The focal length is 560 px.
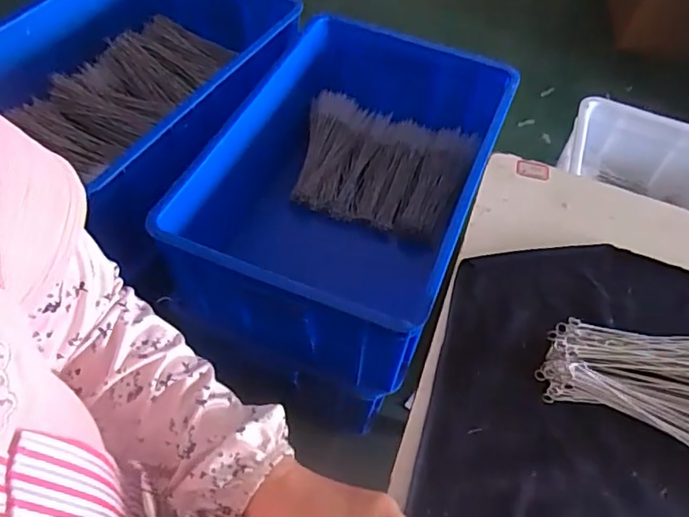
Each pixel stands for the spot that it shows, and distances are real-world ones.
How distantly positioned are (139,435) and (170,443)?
0.077 feet

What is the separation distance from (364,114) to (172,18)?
0.503 meters

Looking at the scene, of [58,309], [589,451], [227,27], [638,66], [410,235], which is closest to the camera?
[58,309]

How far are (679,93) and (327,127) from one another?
3.986ft

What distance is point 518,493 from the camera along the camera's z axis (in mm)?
444

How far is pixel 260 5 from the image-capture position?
1171 mm

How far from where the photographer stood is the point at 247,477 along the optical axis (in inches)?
13.16

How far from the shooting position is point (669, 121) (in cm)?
99.3

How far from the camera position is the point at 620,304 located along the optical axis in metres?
0.543

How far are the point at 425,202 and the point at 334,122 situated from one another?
0.255 meters

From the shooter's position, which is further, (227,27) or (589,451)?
(227,27)

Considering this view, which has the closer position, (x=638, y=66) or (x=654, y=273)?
(x=654, y=273)

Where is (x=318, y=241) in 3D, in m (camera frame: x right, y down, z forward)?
(-0.052, -0.035, 1.136)

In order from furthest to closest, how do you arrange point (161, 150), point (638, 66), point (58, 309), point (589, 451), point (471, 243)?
1. point (638, 66)
2. point (161, 150)
3. point (471, 243)
4. point (589, 451)
5. point (58, 309)

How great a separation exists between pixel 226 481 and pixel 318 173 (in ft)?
2.908

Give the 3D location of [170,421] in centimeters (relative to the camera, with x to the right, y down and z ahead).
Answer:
(-11.0, 10.3, 36.0)

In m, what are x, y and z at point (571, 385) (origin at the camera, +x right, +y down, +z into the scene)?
(0.193, 0.108, 0.478)

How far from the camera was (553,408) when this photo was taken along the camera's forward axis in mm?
481

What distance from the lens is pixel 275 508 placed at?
1.087 ft

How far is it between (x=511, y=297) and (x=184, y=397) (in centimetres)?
31.2

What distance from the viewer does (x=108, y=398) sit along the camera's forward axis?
1.208 feet

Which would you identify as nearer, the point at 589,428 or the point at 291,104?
the point at 589,428

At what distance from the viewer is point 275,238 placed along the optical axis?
3.679 feet
